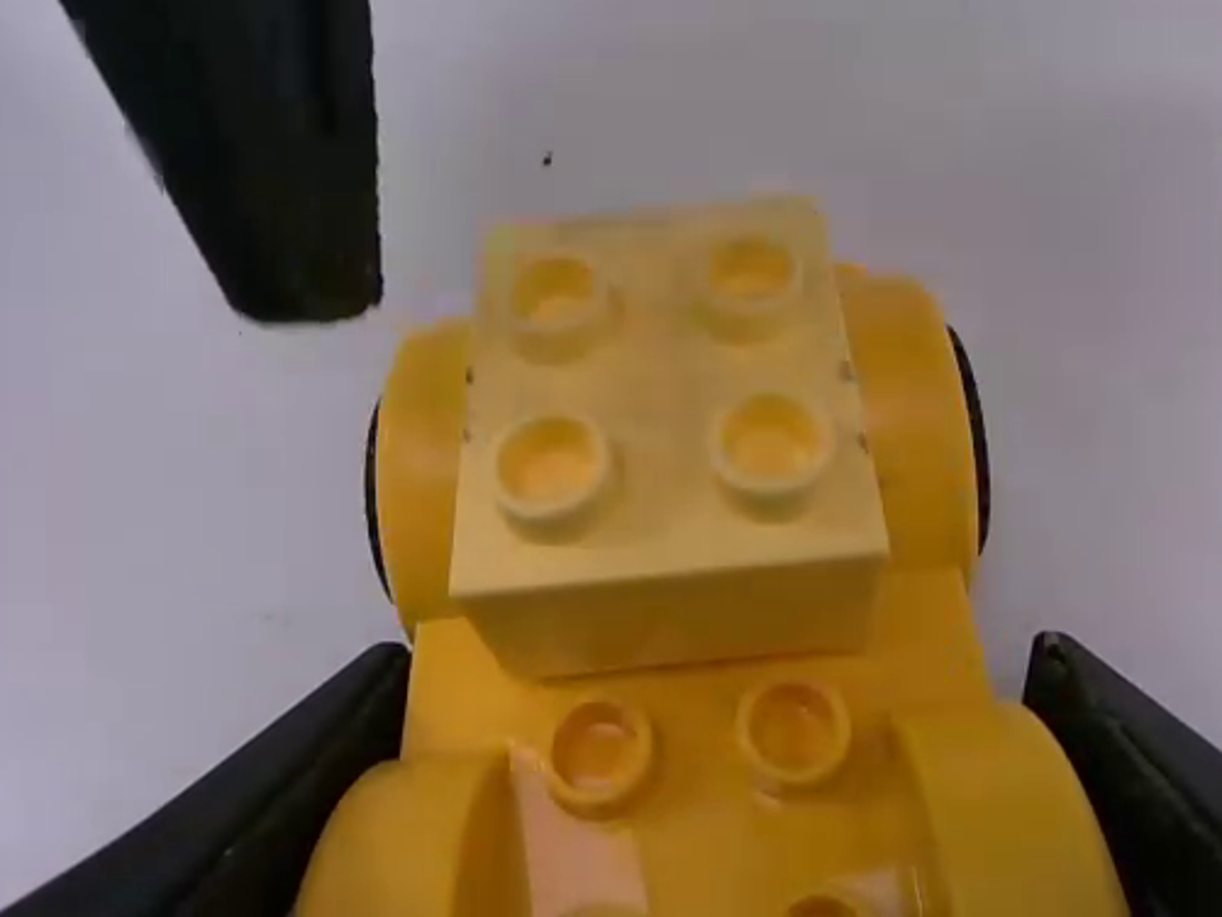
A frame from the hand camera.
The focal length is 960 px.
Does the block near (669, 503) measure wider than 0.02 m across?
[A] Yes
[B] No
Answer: [A] Yes
